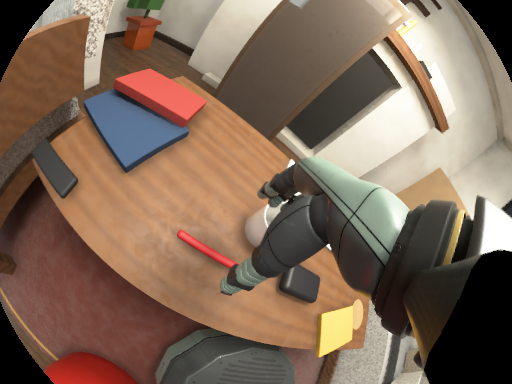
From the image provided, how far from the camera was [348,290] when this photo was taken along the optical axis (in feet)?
1.699

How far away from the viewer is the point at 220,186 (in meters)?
0.410

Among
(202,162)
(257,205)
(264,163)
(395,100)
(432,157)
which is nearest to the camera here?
(202,162)

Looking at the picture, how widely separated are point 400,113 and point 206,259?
1.886 m

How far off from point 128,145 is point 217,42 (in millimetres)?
1665

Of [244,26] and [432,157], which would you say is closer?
[244,26]

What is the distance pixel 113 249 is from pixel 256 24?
1.806 meters

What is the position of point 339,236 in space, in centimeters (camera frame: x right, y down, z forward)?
(3.8, 2.1, 6.9)

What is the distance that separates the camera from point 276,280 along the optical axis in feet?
1.228

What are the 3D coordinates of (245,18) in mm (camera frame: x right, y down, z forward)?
(-96, -1593, 946)

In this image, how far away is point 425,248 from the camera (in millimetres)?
32

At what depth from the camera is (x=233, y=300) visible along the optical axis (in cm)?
29.4

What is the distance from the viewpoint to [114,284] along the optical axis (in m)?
0.417

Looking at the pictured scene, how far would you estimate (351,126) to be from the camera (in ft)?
4.578

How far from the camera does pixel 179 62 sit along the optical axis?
134.6cm

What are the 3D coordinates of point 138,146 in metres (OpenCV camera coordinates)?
(-0.256, -0.099, 0.294)

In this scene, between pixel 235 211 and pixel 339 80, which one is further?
pixel 339 80

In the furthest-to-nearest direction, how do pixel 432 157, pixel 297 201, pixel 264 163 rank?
pixel 432 157 → pixel 264 163 → pixel 297 201

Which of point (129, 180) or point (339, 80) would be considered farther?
point (339, 80)

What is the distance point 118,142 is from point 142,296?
57.9 cm

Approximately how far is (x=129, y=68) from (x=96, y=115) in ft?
4.491

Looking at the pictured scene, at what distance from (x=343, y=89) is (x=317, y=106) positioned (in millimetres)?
316

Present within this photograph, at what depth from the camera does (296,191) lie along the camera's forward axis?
22.1cm
